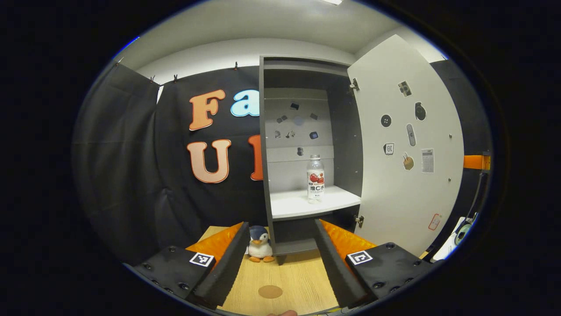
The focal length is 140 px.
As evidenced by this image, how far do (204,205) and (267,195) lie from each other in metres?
0.77

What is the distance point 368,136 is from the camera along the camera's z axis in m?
0.48

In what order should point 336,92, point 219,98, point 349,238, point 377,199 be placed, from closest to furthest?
point 349,238 → point 377,199 → point 336,92 → point 219,98

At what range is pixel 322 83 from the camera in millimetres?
606

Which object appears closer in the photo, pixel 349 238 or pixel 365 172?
pixel 349 238

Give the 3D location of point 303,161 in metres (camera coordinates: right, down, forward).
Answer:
(0.102, 0.006, 0.726)

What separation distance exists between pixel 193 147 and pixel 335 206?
965 millimetres

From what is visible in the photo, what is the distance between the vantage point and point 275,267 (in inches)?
19.12

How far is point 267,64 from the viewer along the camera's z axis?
1.390 feet

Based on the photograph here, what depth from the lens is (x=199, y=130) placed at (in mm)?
865

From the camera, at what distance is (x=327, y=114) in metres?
0.74

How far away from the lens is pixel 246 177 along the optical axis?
93.9 centimetres

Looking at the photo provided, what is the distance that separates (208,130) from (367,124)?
3.110 feet

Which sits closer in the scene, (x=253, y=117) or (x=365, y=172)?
(x=365, y=172)

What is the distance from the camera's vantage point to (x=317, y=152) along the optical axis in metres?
0.74

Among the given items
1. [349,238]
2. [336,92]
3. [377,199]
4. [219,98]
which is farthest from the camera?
[219,98]

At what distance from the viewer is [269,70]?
1.476 feet

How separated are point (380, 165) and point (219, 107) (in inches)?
40.52

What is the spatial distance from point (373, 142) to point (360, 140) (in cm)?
8.6

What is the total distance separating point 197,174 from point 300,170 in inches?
28.49

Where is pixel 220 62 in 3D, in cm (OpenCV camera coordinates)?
(-56.9, -100.1, 88.5)

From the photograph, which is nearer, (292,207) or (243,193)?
(292,207)

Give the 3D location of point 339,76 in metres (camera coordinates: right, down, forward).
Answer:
(0.263, -0.447, 0.514)
